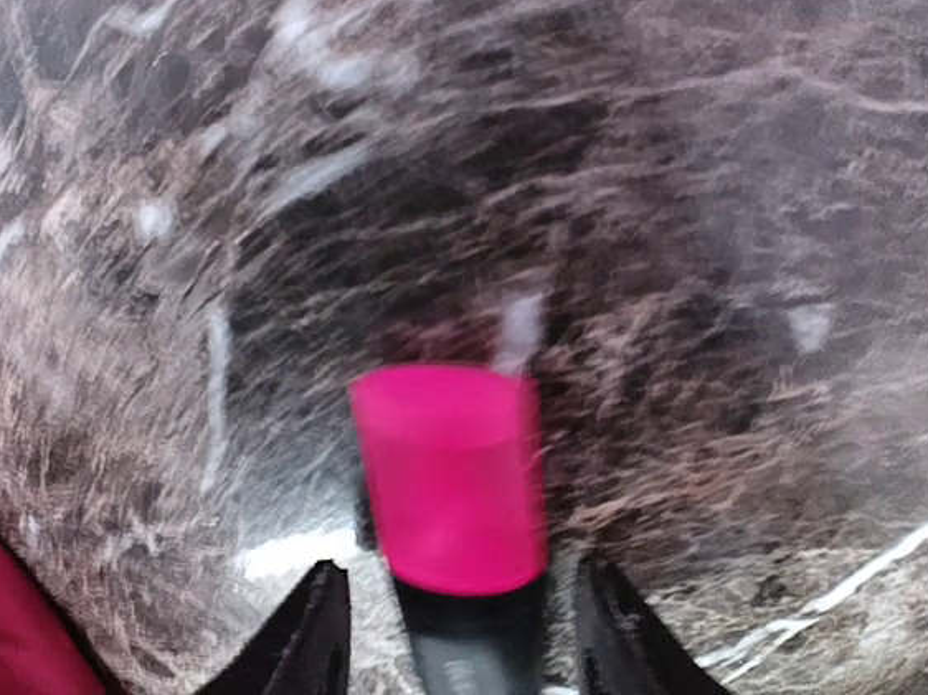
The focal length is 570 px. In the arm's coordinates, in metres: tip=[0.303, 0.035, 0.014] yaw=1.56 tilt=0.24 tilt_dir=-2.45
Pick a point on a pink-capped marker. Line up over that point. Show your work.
Pink-capped marker: pixel (448, 472)
Spot straight below the gripper: (462, 587)
Error right in the picture ≈ -0.001 m
Error up in the picture ≈ 0.029 m
Picture right, in the arm's axes = (cos(yaw), sin(yaw)) = (cos(1.56), sin(1.56)) = (0.011, 1.000)
Picture up, in the arm's axes = (-sin(yaw), cos(yaw)) = (-1.000, 0.011)
Move = error right × picture right + error up × picture up = -0.001 × (0.011, 1.000) + 0.029 × (-1.000, 0.011) = (-0.029, -0.001) m
New position = tip + move = (0.303, 0.035) + (-0.029, -0.001) = (0.274, 0.034) m
Distance to move = √((-0.029)² + (-0.001)²) = 0.029 m
Lined up before moving (within 0.02 m)? 0.029 ≥ 0.02, so no
